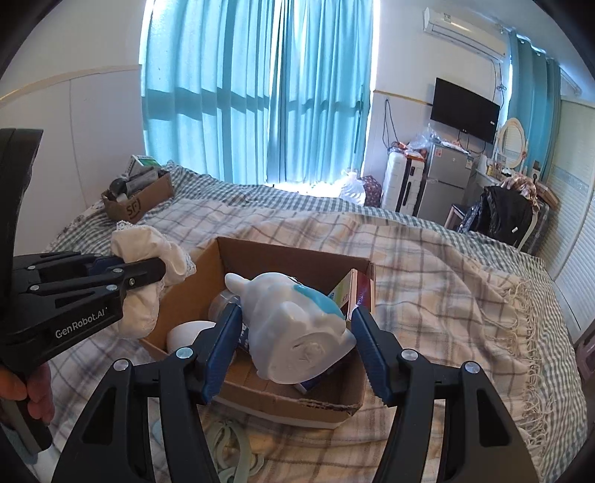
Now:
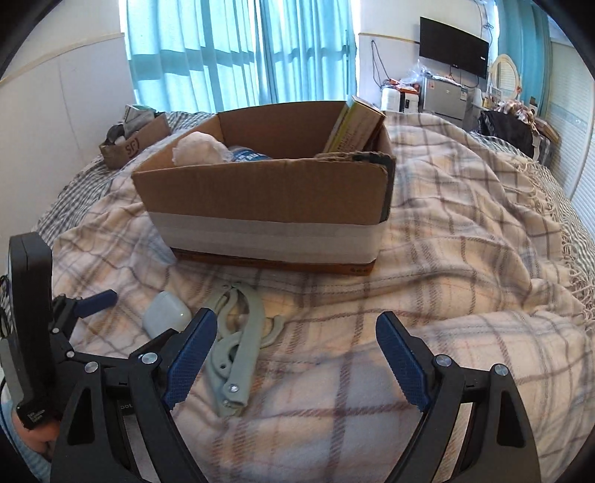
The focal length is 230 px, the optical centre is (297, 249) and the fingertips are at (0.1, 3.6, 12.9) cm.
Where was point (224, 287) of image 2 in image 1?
[219, 423]
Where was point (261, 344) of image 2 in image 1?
[249, 474]
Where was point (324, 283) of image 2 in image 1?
[297, 434]
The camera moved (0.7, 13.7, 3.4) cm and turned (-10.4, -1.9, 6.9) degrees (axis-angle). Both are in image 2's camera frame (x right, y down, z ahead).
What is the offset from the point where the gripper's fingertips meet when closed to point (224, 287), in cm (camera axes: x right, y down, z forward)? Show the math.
Match in image 1: (219, 423)
Lens distortion: too large to triangulate
Estimated depth ≈ 20.1 cm
Right of the camera ≈ -6.7 cm
Down from the camera ≈ 3.5 cm
Offset = (right, down, depth) − fingertips = (-6.7, 3.5, 20.1) − (0.1, 3.6, 12.9) = (-6.8, -0.1, 7.2) cm
If I closed now, would that point be between the fingertips? no
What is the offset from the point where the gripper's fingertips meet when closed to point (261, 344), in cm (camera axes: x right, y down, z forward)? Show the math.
Match in image 1: (249, 474)
Lens distortion: too large to triangulate
Estimated depth ≈ 14.7 cm
Right of the camera ≈ -2.5 cm
Down from the camera ≈ 6.5 cm
Offset = (right, down, depth) − fingertips = (-2.5, 6.5, 14.7) − (0.1, 3.6, 12.9) = (-2.6, 2.9, 1.8) cm
If I closed now, would that point be between the fingertips? no
